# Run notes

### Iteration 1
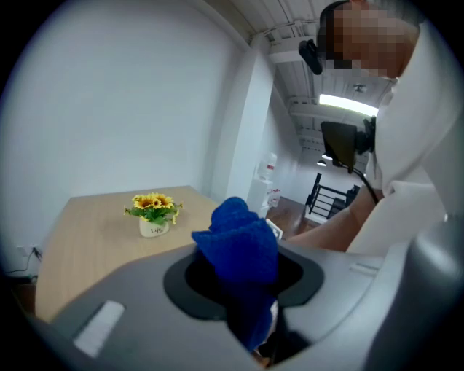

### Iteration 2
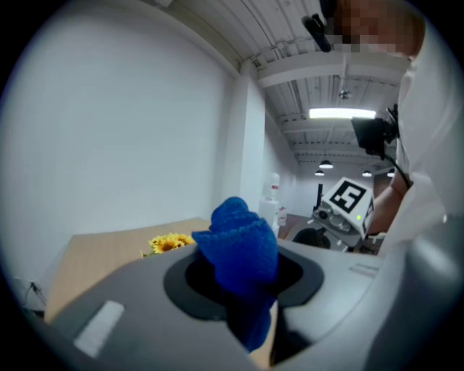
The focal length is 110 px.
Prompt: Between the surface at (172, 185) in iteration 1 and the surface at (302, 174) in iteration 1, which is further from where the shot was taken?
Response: I think the surface at (302, 174) in iteration 1.


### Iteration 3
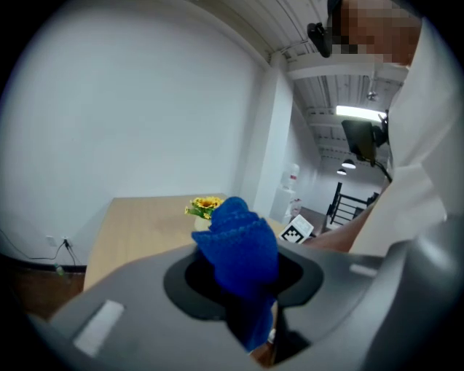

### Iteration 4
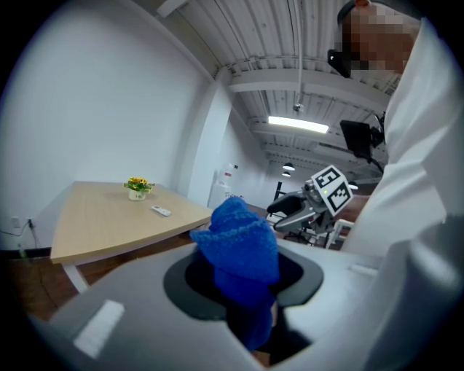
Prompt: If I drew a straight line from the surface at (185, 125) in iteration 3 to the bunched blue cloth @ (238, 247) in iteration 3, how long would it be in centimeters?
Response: About 95.6cm apart.

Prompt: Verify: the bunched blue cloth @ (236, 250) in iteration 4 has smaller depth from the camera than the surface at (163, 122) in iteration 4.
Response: yes

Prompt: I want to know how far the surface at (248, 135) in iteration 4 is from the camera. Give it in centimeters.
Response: Roughly 320.8cm from the viewpoint.

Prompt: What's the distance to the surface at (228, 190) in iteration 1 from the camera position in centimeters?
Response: 116.3cm.

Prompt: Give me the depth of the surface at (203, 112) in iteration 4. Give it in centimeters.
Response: About 142.3cm.

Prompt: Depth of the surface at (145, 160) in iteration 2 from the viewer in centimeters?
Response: Roughly 62.2cm from the viewpoint.

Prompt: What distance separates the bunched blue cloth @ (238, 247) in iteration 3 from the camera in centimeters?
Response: I'd estimate 6.1cm.

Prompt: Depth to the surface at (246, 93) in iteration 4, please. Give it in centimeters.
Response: About 203.9cm from the camera.

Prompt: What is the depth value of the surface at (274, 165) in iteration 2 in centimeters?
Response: It's 249.3cm away.

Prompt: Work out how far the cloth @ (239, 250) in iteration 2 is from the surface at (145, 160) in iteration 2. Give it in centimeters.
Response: My estimate is 83.5cm.

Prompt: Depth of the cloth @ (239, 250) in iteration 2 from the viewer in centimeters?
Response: Estimated at 6.1cm.

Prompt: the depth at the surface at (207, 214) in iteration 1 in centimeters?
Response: Depth: 67.0cm.

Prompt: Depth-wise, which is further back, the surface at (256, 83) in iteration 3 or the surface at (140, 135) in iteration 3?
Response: The surface at (256, 83) in iteration 3 is more distant.

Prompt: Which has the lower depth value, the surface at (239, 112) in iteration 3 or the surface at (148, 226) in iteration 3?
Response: That's the surface at (148, 226) in iteration 3.

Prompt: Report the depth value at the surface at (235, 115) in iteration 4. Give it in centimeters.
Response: Somewhere near 238.7cm.

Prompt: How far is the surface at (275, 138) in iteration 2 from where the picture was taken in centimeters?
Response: It's about 249.4cm away.

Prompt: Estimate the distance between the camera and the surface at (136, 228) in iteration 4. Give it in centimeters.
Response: Approximately 38.9cm.

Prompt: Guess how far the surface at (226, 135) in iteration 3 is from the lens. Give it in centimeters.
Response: Its depth is about 105.1cm.

